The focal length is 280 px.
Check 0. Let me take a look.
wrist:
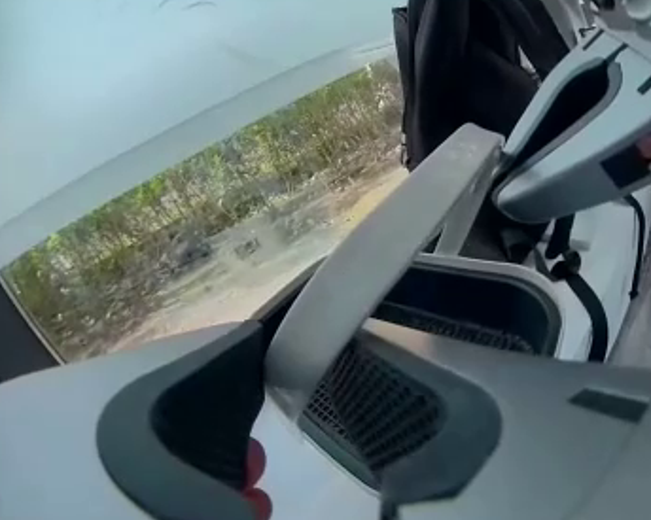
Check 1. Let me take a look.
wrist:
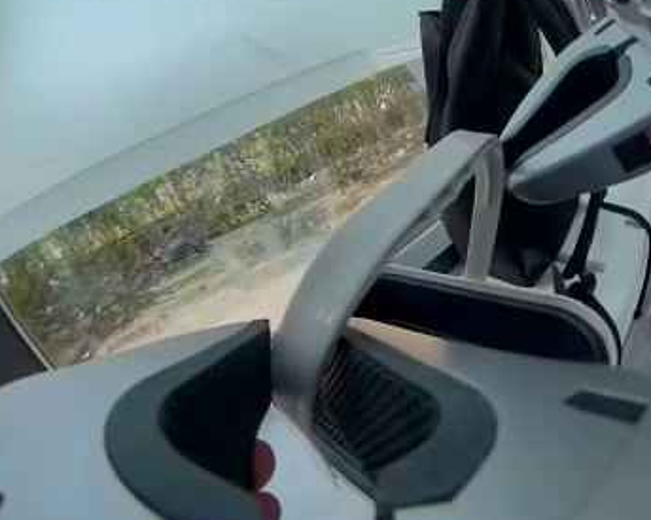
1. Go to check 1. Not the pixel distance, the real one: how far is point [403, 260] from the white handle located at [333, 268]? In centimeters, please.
45.0 centimeters
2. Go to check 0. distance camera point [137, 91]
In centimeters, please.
28.6 centimeters
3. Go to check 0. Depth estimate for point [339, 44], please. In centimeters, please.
39.4 centimeters
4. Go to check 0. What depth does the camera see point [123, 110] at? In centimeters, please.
28.7 centimeters
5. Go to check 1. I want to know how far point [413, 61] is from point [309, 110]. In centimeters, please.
23.6 centimeters
